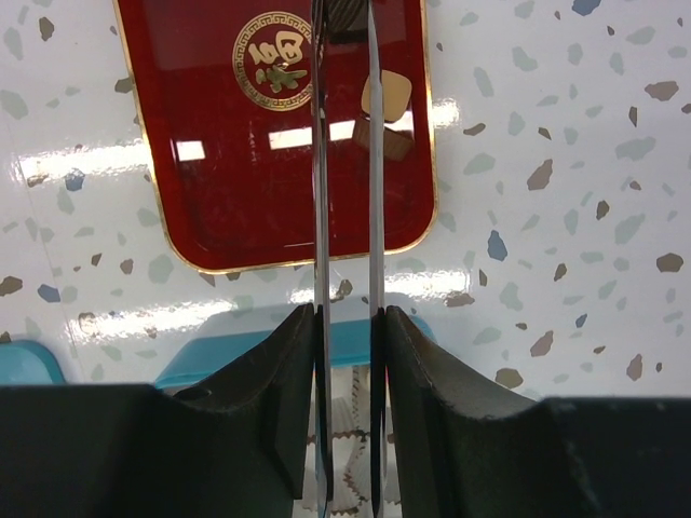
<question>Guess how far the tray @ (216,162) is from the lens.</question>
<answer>~265 mm</answer>
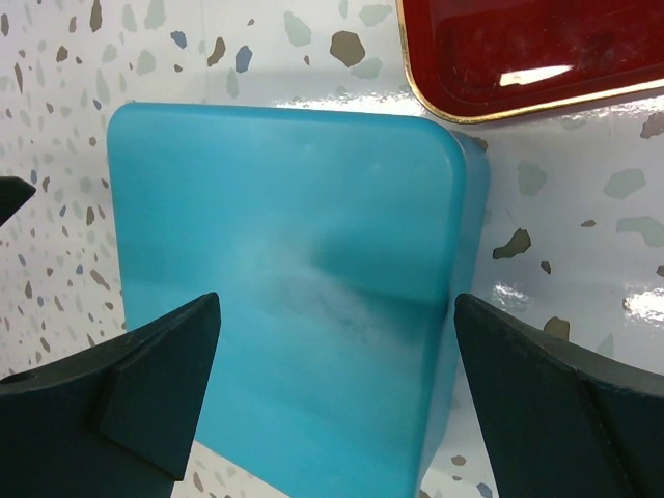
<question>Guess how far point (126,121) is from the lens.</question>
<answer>~200 mm</answer>
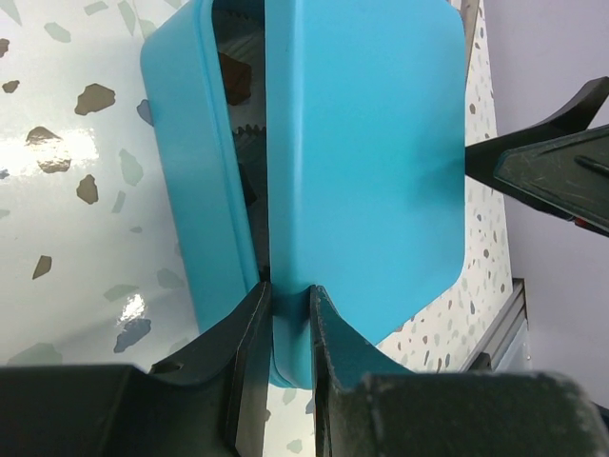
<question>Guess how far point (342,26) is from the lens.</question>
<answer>~148 mm</answer>
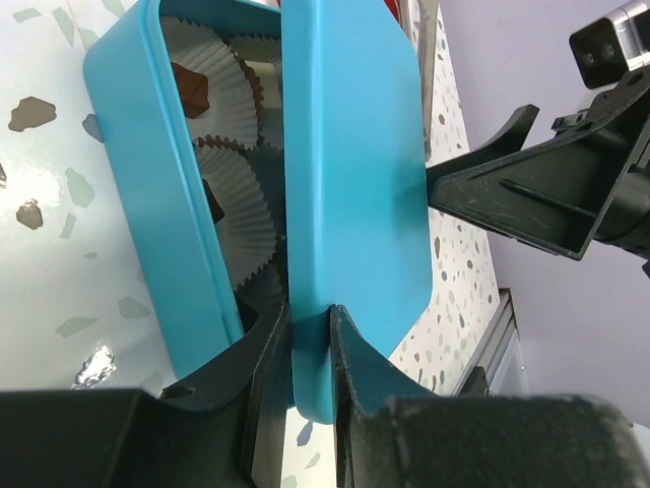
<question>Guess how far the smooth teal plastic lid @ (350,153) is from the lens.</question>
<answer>~154 mm</answer>
